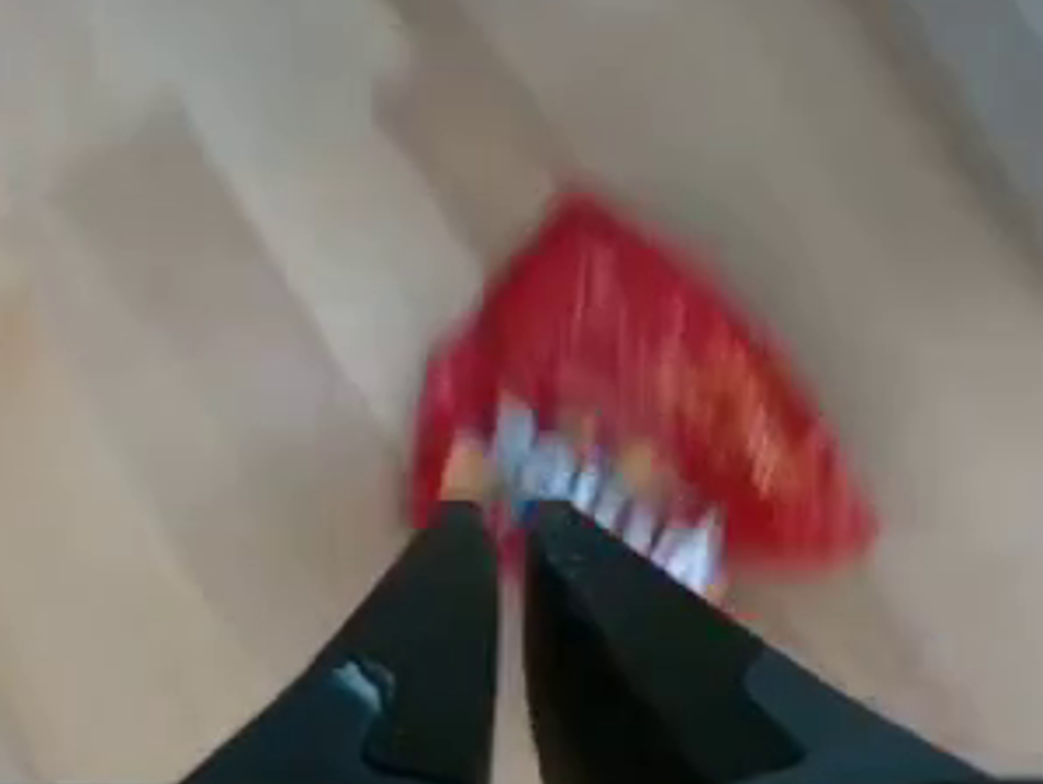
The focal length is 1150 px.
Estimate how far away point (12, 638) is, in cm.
21.4
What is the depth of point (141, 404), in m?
0.214
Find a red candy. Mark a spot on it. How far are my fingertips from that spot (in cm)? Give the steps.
Where the fingertips would meet: pixel (532, 562), depth ~ 10.9 cm
Red candy: pixel (631, 432), depth ~ 20.0 cm
Ahead = object depth - fingertip depth = 20.0 - 10.9 = 9.1 cm
Right of the fingertips ~ 2.6 cm
Down from the fingertips ~ -0.7 cm
Total distance = sqrt(ahead**2 + right**2 + down**2) = sqrt(9.1**2 + 2.6**2 + (-0.7)**2) = 9.5 cm
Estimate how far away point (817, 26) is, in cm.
20.8
